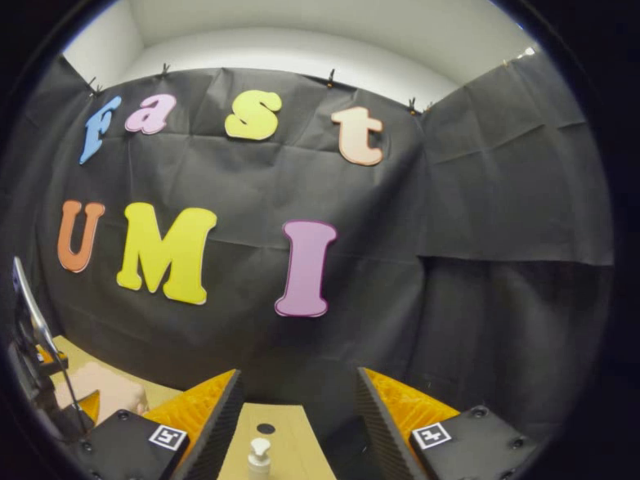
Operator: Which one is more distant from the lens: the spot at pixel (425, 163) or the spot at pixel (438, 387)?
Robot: the spot at pixel (425, 163)
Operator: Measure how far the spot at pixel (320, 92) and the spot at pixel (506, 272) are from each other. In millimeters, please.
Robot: around 971 mm
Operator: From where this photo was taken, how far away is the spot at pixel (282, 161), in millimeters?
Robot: around 832 mm
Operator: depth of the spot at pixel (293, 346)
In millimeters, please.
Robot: around 739 mm
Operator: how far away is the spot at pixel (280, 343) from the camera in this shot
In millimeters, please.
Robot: around 730 mm
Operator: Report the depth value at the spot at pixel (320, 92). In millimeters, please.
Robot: around 940 mm
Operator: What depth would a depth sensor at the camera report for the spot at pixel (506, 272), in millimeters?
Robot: around 636 mm
